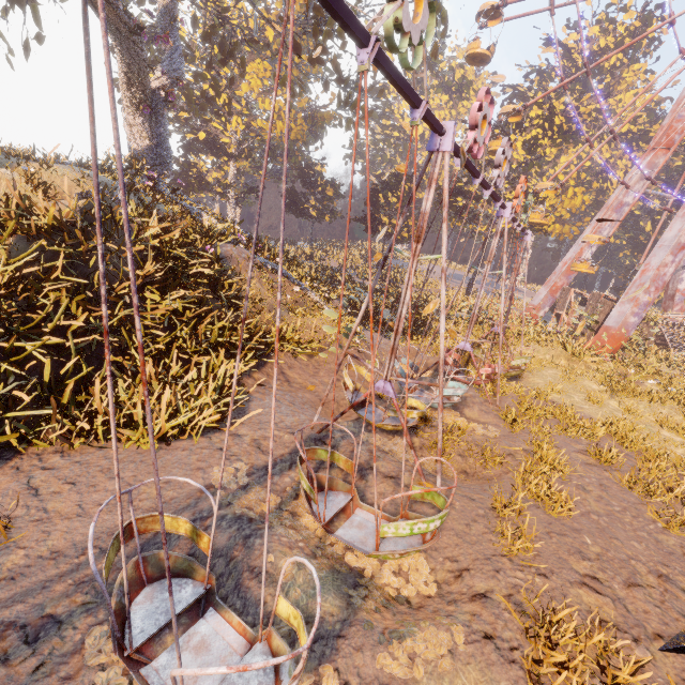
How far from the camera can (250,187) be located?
42281 millimetres

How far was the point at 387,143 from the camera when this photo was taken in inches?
2453

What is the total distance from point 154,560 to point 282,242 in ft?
12.6

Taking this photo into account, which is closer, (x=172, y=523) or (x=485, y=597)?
(x=172, y=523)

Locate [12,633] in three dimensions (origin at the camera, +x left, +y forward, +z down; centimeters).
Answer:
(332, 344, 292)

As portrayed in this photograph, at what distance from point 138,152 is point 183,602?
17502 mm

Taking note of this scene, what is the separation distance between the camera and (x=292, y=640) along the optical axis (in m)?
3.89

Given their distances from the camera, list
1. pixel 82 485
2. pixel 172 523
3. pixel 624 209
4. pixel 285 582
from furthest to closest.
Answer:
pixel 624 209 → pixel 82 485 → pixel 285 582 → pixel 172 523

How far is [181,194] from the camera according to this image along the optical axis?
1706cm

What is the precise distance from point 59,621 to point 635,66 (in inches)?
2826

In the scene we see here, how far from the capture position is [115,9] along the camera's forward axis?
10.5m

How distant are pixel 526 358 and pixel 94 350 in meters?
15.2

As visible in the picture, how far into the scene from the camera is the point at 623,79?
157 feet

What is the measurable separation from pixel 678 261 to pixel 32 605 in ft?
103

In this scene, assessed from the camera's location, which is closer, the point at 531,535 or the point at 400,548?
the point at 400,548

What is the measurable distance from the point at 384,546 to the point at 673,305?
132 ft

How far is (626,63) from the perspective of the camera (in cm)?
4622

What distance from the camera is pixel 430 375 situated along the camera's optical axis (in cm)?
1502

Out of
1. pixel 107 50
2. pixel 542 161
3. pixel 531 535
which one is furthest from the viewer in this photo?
pixel 542 161

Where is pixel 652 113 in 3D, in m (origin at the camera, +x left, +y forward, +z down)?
(-43.11, 47.66, -31.80)

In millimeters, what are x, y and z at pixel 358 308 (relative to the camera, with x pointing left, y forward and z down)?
(-1039, 22938, -2258)

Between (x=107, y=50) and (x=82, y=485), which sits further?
(x=82, y=485)

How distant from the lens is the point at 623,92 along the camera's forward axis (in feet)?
169
